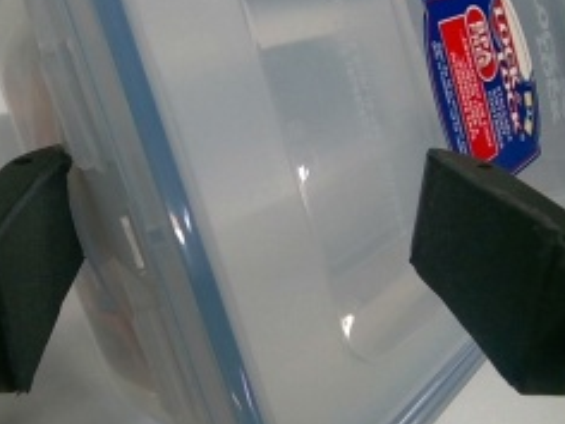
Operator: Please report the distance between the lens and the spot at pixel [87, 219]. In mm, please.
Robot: Maybe 94 mm.
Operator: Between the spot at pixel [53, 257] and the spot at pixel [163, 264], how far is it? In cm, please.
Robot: My estimate is 2.1 cm.
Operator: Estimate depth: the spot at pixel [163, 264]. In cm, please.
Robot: Around 8.4 cm.
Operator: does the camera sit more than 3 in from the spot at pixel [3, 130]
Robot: yes
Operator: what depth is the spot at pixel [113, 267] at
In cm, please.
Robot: The spot at pixel [113, 267] sits about 9.5 cm away.
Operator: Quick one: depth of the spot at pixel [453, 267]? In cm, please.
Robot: Roughly 10.1 cm from the viewpoint.
